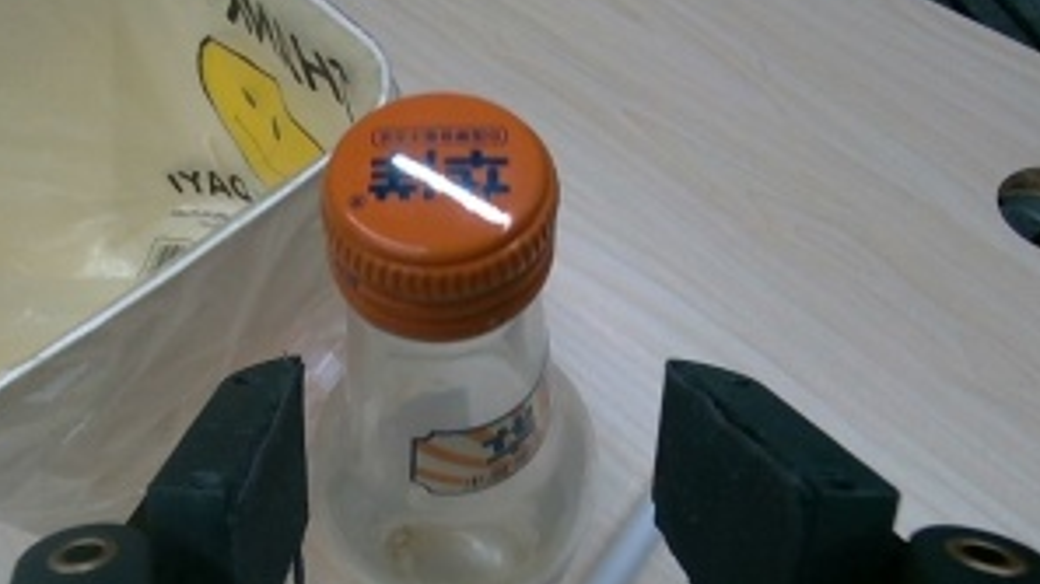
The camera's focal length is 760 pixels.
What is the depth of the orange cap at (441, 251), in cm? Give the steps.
Actual size ≈ 3.0 cm
Edges: (441, 96), (441, 337)
Size in the image = 337 − 96 = 241 px
Distance = focal length × actual size / size in the image = 760 × 3.0 / 241 = 9.5 cm
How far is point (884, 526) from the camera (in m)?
0.069
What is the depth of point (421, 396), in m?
0.110
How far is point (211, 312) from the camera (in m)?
0.176
